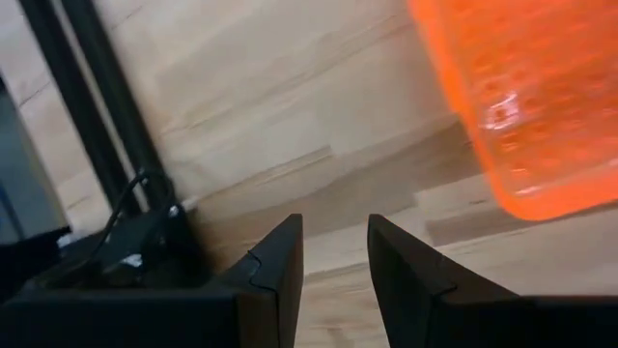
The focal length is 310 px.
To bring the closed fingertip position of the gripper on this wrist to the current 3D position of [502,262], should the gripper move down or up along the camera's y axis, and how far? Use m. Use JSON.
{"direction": "down", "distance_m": 0.042}

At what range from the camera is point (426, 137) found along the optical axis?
223 mm

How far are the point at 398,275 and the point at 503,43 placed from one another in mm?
177

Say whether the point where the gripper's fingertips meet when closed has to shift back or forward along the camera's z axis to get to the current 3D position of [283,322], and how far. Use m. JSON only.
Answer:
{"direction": "back", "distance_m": 0.044}

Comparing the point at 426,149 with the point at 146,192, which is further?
the point at 146,192

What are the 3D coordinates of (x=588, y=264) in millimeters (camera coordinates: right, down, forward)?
(182, 57, 203)

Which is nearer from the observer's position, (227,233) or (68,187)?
(227,233)

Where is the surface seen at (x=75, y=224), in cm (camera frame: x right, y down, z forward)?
(-29.0, 5.9, 38.1)

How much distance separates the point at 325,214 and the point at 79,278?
197mm

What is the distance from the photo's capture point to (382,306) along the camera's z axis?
85 millimetres

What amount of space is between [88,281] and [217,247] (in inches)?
4.33

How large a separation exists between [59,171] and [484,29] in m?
0.451

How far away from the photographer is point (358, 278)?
26.4 centimetres

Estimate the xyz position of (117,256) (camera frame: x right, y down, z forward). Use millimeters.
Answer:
(-186, 76, 297)

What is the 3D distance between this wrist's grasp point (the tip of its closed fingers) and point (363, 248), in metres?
0.157

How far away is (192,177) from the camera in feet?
1.005

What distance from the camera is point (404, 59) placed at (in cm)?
21.7

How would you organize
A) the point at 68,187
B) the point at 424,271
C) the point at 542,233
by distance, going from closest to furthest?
the point at 424,271
the point at 542,233
the point at 68,187

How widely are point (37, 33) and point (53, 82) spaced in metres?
0.048

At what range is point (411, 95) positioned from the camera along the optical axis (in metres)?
0.221

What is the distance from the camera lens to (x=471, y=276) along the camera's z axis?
6.4cm

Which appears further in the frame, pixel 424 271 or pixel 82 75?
pixel 82 75

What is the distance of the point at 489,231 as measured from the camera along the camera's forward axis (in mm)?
220

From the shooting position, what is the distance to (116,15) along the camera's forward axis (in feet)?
0.980

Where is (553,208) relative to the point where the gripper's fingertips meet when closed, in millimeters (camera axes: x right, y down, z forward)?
(121, -2, 57)

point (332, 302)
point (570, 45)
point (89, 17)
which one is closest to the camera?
point (570, 45)

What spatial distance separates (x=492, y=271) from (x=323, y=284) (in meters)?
0.135
